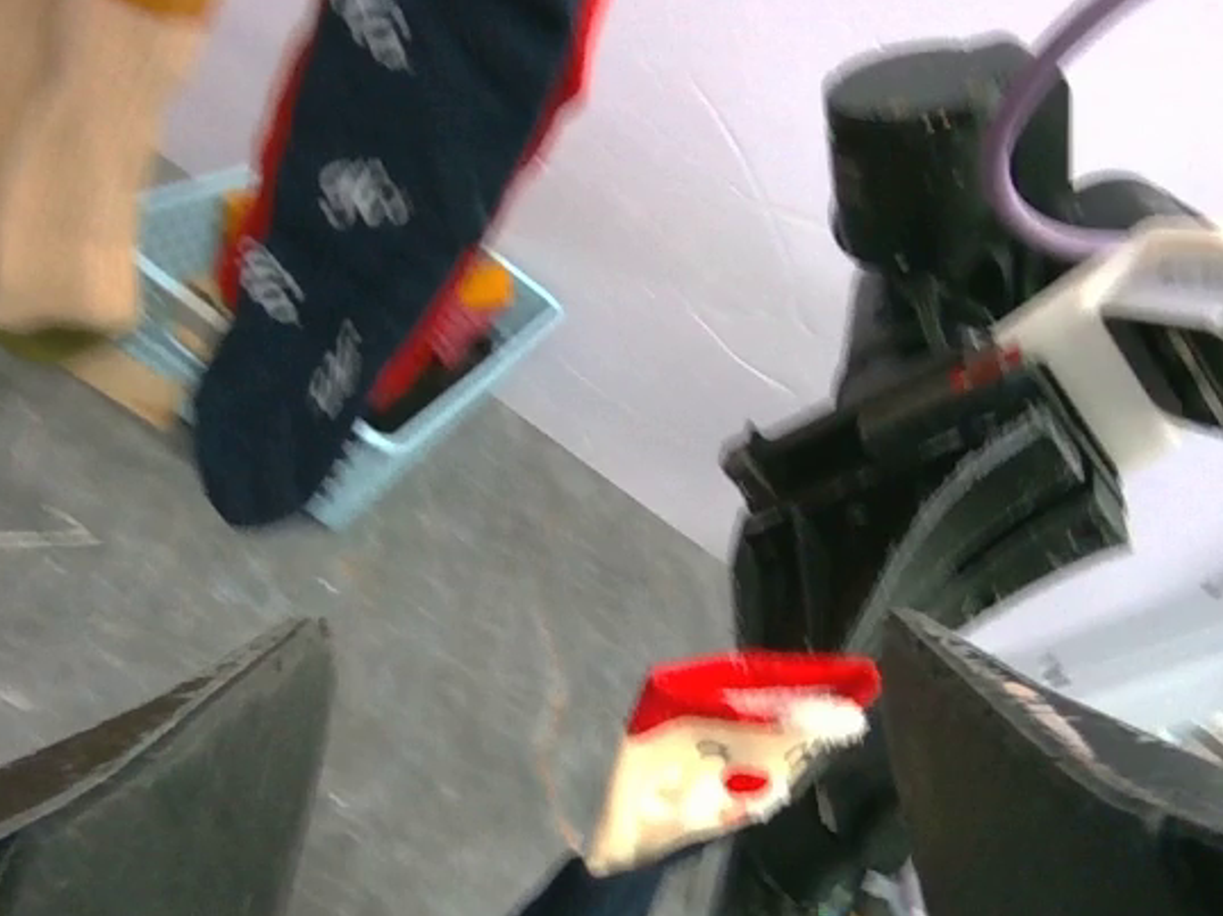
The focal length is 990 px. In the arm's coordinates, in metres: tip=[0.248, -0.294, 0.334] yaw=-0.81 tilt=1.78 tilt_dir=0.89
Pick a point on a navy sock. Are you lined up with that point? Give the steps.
Navy sock: at (421, 87)
Where the gripper would land if it went straight down: below the image
Offset right in the image: about -0.061 m
Offset up in the image: about 0.169 m
Image right, in the arm's axes = (cos(yaw), sin(yaw)) = (cos(-0.81), sin(-0.81)) = (0.689, -0.724)
Image up, in the arm's axes = (-sin(yaw), cos(yaw)) = (0.724, 0.689)
Move = offset right * image right + offset up * image up = -0.061 * (0.689, -0.724) + 0.169 * (0.724, 0.689) = (0.080, 0.161) m
Goal = tip + move = (0.248, -0.294) + (0.080, 0.161) = (0.328, -0.133) m
Length of the move = sqrt(0.080^2 + 0.161^2) = 0.180 m
Lined up (within 0.02 m)? 0.180 >= 0.02, so no
